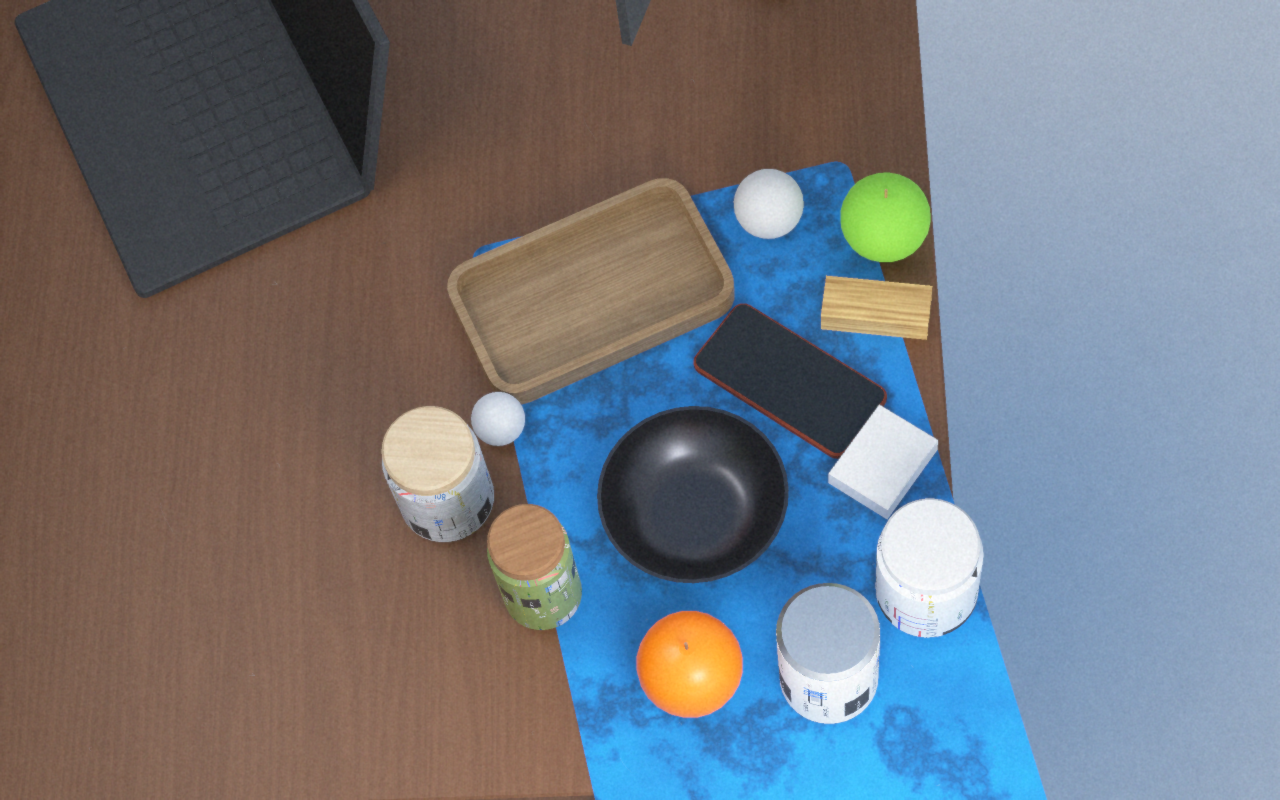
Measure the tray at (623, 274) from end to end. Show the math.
True size ≈ 21.4 cm
Opposite edges: (471, 343), (711, 236)
Size in the image = √((711 − 471)² + (343 − 236)²) = 263 px
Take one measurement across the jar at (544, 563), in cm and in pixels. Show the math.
True size ≈ 5.8 cm
Opposite edges: (496, 579), (572, 554)
Size in the image = √((572 − 496)² + (579 − 554)²) = 80 px
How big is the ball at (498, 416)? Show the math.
True size ≈ 4.2 cm
Opposite edges: (498, 392), (498, 445)
Size in the image = 445 − 392 = 53 px
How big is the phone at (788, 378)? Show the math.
True size ≈ 14.4 cm
Opposite edges: (714, 331), (862, 426)
Size in the image = √((862 − 714)² + (426 − 331)²) = 176 px
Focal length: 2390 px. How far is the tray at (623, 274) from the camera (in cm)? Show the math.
Distance = focal length × true size / size in the image = 2390 × 21.4 / 263 = 194.5 cm
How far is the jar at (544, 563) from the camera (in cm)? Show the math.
Distance = focal length × true size / size in the image = 2390 × 5.8 / 80 = 173.3 cm
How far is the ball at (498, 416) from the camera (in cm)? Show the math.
Distance = focal length × true size / size in the image = 2390 × 4.2 / 53 = 189.4 cm
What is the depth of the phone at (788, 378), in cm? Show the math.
Distance = focal length × true size / size in the image = 2390 × 14.4 / 176 = 195.5 cm
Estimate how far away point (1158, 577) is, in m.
2.590
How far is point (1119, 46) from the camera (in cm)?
287.5
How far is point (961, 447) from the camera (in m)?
2.672
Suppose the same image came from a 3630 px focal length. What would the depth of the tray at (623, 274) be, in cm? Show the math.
Distance = focal length × true size / size in the image = 3630 × 21.4 / 263 = 295.4 cm
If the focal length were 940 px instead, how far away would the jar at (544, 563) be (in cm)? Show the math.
Distance = focal length × true size / size in the image = 940 × 5.8 / 80 = 68.2 cm
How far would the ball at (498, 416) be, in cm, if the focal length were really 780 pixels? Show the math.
Distance = focal length × true size / size in the image = 780 × 4.2 / 53 = 61.8 cm
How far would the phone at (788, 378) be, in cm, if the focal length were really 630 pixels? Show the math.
Distance = focal length × true size / size in the image = 630 × 14.4 / 176 = 51.5 cm
